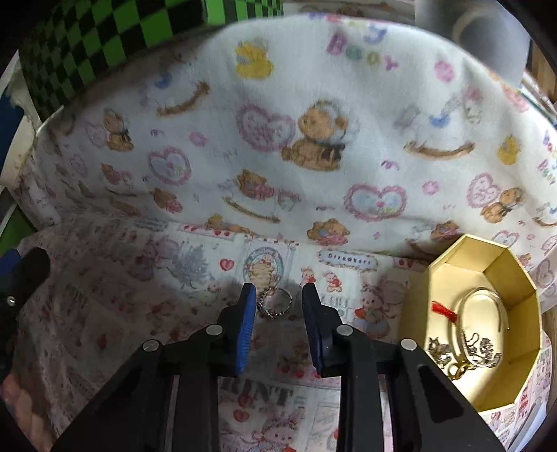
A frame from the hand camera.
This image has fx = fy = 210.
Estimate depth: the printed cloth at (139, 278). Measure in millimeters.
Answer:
143 mm
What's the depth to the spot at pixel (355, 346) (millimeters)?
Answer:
63 mm
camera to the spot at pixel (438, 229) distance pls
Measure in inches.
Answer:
4.5 in
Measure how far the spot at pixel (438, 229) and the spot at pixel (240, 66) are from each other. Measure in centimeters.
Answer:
14.8 cm
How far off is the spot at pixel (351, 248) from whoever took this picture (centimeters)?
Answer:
15.1 cm
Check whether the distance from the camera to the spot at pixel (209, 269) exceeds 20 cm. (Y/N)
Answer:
N
